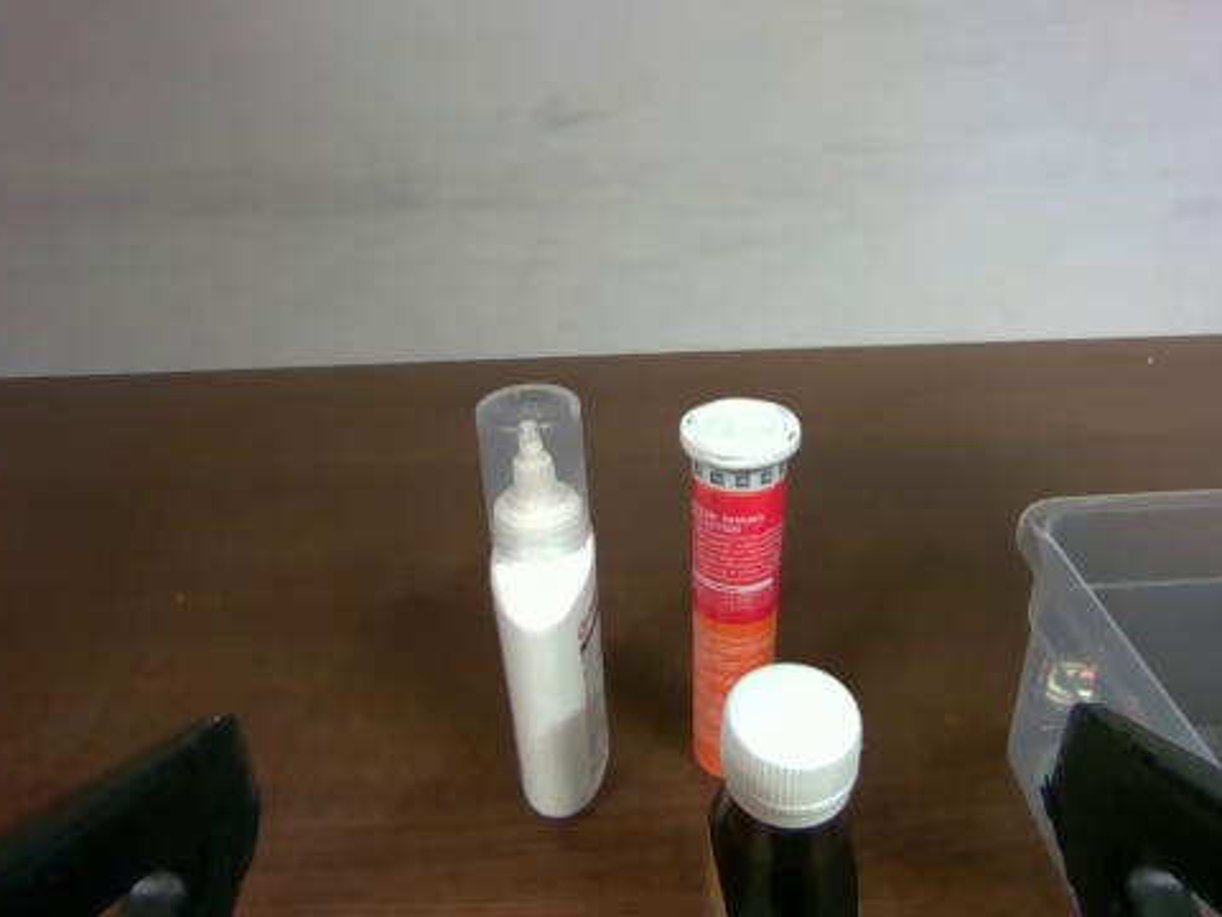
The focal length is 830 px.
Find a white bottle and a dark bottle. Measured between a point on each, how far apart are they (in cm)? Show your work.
White bottle: at (543, 561), depth ≈ 24.3 cm
Dark bottle: at (793, 724), depth ≈ 17.5 cm
Difference in the image plane ≈ 6.8 cm
Depth difference = 24.3 − 17.5 = 6.8 cm
Total distance = √(difference in the image plane² + depth difference²) = √(6.8² + 6.8²) = 9.6 cm
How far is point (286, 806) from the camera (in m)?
0.292
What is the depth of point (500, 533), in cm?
24.5
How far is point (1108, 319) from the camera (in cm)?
62.2
